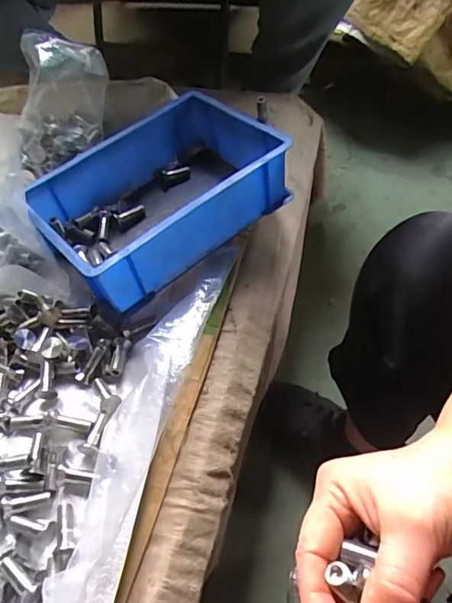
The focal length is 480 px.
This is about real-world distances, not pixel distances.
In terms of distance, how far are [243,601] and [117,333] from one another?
0.397m

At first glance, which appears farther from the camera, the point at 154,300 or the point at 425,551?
the point at 154,300

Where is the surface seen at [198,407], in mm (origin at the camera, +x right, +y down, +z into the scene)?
(-25, 96, 430)

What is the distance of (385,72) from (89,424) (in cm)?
89.9

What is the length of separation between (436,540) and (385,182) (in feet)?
2.760

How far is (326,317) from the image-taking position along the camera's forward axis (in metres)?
0.815

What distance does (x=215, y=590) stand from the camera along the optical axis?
0.613 metres

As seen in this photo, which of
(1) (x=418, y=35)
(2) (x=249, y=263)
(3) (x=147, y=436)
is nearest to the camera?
(3) (x=147, y=436)

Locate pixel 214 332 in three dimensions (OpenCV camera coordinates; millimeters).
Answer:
(-11, 30, 464)

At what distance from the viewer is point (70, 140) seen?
1.744 feet

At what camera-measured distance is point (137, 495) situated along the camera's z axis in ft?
1.227

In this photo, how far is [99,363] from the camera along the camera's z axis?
441 mm

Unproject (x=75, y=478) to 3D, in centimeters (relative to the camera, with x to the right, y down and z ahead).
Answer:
(-12.0, 14.1, 38.0)

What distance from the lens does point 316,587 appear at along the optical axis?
0.722 ft

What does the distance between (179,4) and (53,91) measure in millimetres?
666

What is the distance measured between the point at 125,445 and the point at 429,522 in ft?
0.811

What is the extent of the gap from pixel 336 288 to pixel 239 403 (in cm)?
45.4

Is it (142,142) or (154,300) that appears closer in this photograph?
(154,300)

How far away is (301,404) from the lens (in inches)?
26.64

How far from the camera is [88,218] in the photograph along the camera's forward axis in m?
0.537

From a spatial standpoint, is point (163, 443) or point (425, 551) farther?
point (163, 443)

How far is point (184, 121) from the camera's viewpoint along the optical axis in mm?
568

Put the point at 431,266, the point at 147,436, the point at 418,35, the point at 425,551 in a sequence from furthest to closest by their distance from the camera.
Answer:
the point at 418,35, the point at 147,436, the point at 431,266, the point at 425,551
